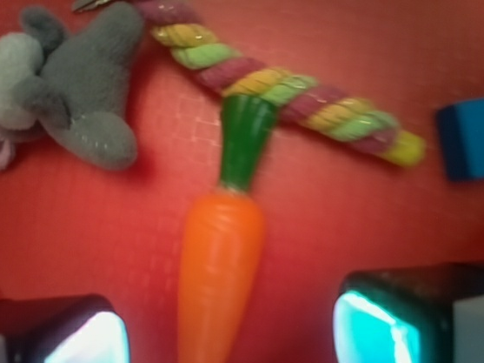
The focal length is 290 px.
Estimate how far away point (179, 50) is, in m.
0.103
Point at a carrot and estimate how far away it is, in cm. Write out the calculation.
Pixel: (224, 228)
Opposite edges: (182, 250), (258, 263)
Size in pixels = sqrt((258 - 182)^2 + (263 - 250)^2) = 77 px
Real size ≈ 2.7 cm
Depth = focal length * real size / size in pixels = 290 * 2.7 / 77 = 10.2 cm
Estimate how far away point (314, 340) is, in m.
0.119
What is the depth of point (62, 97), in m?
0.094
